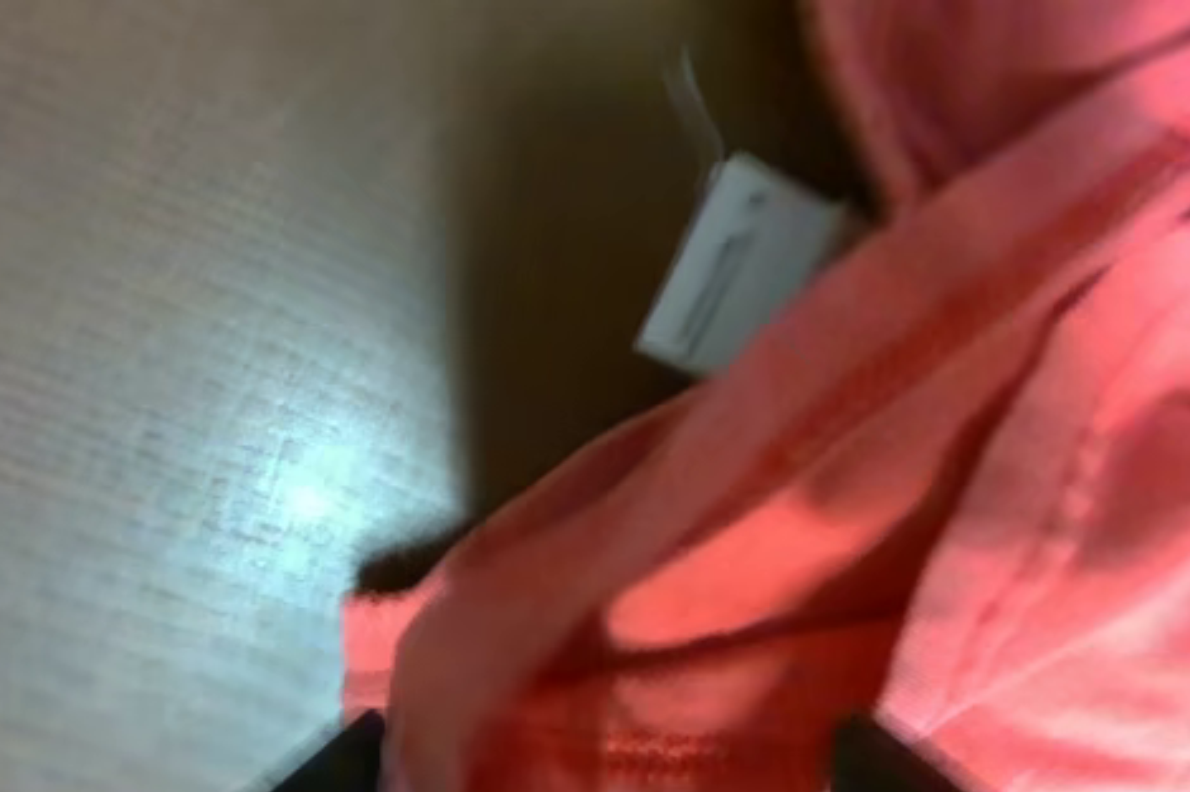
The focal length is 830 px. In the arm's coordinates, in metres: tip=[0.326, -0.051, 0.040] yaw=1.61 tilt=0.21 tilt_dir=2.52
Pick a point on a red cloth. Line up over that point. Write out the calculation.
Red cloth: pixel (1016, 519)
Spot straight below the gripper: (589, 666)
Offset right in the picture ≈ 0.060 m
Offset up in the picture ≈ 0.019 m
Picture right, in the arm's axes = (cos(yaw), sin(yaw)) = (cos(1.61), sin(1.61)) = (-0.039, 0.999)
Picture up, in the arm's axes = (-sin(yaw), cos(yaw)) = (-0.999, -0.039)
Move = offset right × picture right + offset up × picture up = 0.060 × (-0.039, 0.999) + 0.019 × (-0.999, -0.039) = (-0.021, 0.059) m
Goal = tip + move = (0.326, -0.051) + (-0.021, 0.059) = (0.305, 0.008) m
Length of the move = √((-0.021)² + 0.059²) = 0.063 m
Lined up before moving (within 0.02 m)? 0.063 ≥ 0.02, so no
